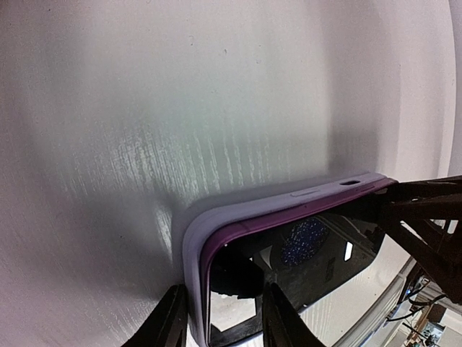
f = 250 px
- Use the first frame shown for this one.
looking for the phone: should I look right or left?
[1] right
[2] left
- [1]
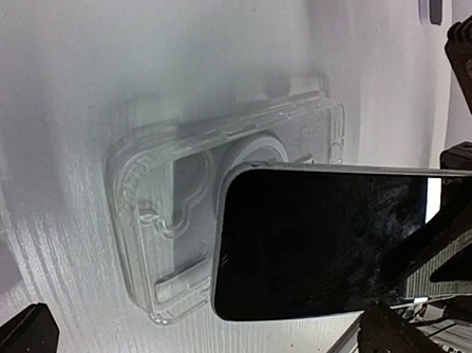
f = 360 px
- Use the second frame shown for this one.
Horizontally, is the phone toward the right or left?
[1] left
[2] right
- [2]
